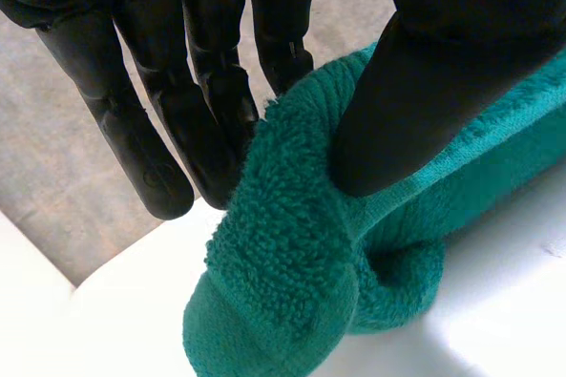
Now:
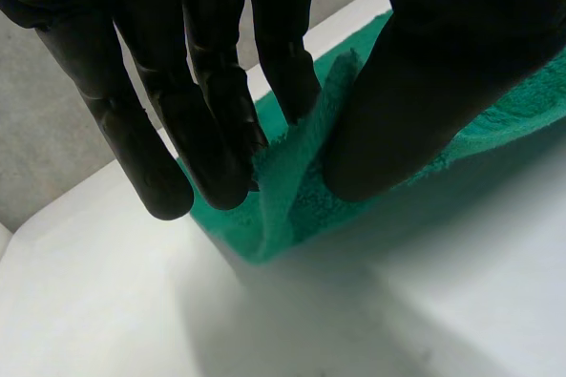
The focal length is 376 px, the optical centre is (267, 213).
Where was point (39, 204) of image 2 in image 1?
[101, 260]
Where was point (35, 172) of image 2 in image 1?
[100, 229]
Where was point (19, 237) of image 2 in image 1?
[80, 293]
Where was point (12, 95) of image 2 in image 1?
[84, 160]
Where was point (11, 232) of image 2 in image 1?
[75, 287]
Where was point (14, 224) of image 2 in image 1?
[78, 279]
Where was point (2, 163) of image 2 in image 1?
[71, 222]
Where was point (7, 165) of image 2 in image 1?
[75, 223]
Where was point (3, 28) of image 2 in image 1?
[80, 101]
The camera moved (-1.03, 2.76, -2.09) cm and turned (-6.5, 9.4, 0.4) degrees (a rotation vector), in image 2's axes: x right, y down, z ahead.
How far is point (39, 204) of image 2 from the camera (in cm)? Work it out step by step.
In image 1: (101, 260)
Lens distortion: small
Without the rotation = (101, 260) rotated by (6.5, -9.4, -0.4) degrees = (23, 221)
Parallax in y = 221 − 204 = 17 px
Pixels from centre = 221 − 213 = 8 px
Depth = (focal length × move down − pixels from centre × move ahead) ÷ parallax = (376 × 2.76 − 8 × (-2.09)) ÷ 17 = (1037.76 − (-16.72)) ÷ 17 = 1054.48 ÷ 17 = 62.0 cm
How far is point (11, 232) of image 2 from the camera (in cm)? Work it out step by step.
In image 1: (75, 287)
Lens distortion: small
Without the rotation = (75, 287) rotated by (6.5, -9.4, -0.4) degrees = (-6, 250)
Parallax in y = 250 − 232 = 18 px
Pixels from centre = 250 − 213 = 37 px
Depth = (focal length × move down − pixels from centre × move ahead) ÷ parallax = (376 × 2.76 − 37 × (-2.09)) ÷ 18 = (1037.76 − (-77.33)) ÷ 18 = 1115.09 ÷ 18 = 61.9 cm
